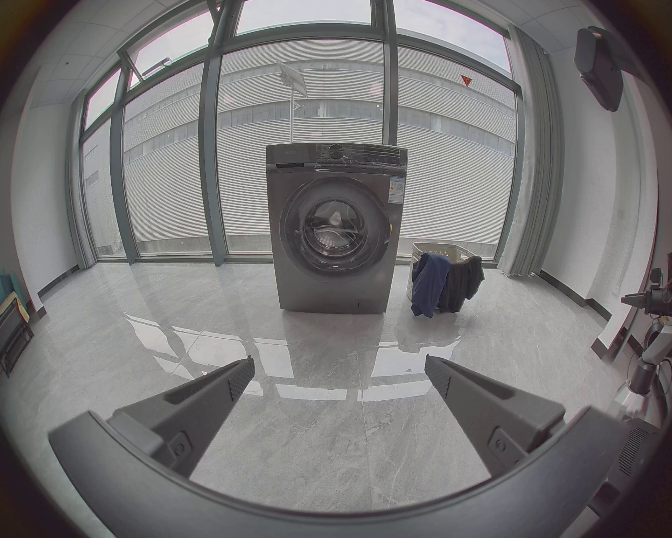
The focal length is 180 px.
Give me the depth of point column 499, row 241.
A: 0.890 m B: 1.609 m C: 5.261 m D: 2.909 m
B
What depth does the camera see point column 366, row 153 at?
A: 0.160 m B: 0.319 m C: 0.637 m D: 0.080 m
C
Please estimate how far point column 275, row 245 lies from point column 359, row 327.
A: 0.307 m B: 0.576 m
B
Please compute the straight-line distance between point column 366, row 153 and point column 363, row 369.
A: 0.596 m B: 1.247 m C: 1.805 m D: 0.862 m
D
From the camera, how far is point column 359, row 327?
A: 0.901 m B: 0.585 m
A
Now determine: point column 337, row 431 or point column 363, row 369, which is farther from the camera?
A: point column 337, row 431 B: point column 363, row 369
B
